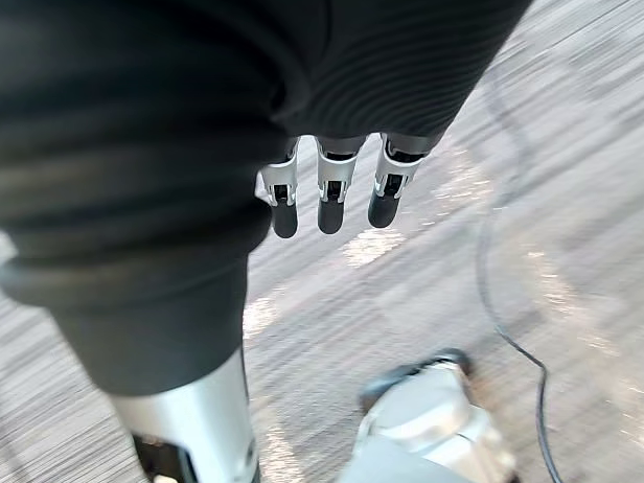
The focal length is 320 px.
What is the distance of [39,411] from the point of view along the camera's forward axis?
66.6 cm

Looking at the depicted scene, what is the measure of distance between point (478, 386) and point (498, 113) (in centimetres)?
50.4

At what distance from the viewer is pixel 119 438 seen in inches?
23.87

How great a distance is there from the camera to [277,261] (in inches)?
25.05

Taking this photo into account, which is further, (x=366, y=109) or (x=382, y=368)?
(x=382, y=368)

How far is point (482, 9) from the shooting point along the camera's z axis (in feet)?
0.196

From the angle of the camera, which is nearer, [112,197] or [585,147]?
[112,197]

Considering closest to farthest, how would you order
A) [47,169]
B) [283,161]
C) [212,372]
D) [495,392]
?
[47,169]
[212,372]
[283,161]
[495,392]

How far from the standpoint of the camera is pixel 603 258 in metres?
0.524

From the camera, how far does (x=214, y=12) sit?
0.043 metres

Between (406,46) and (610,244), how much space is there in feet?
2.136

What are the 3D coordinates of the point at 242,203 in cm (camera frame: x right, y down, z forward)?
(-1.5, -0.7, 5.9)

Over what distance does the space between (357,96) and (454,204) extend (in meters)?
0.576

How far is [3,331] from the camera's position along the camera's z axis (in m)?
0.758

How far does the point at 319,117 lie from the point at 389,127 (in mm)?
24

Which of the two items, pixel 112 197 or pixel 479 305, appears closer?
pixel 112 197

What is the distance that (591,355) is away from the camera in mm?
487

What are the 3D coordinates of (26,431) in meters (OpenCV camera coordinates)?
(-0.672, 0.432, 0.660)

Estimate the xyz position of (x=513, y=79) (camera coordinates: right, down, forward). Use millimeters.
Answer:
(376, -317, 645)

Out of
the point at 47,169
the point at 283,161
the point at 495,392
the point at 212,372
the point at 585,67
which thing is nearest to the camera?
the point at 47,169

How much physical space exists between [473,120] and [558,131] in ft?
0.482

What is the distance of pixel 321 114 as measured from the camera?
0.254 ft

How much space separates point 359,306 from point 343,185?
1.440ft
